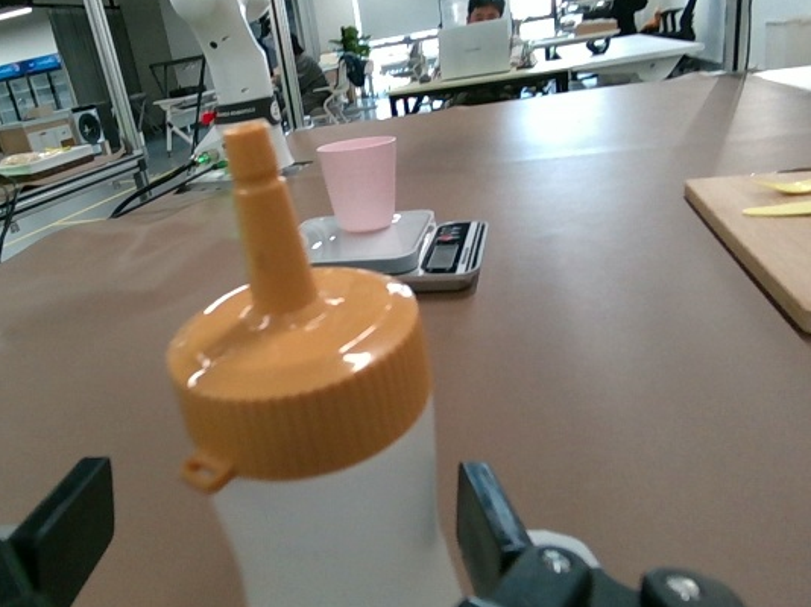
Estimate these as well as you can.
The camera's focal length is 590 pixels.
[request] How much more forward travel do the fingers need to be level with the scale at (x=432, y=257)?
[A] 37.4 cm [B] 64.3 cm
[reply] A
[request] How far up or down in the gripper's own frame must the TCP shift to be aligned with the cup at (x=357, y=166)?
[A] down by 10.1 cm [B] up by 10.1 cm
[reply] B
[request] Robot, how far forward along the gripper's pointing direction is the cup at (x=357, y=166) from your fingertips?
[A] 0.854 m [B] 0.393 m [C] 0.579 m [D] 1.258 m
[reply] B
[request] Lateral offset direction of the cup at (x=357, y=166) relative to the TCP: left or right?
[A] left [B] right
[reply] B
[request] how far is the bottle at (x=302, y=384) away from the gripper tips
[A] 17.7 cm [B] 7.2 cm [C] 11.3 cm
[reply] B
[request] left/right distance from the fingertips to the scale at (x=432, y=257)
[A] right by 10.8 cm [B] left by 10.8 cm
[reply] A
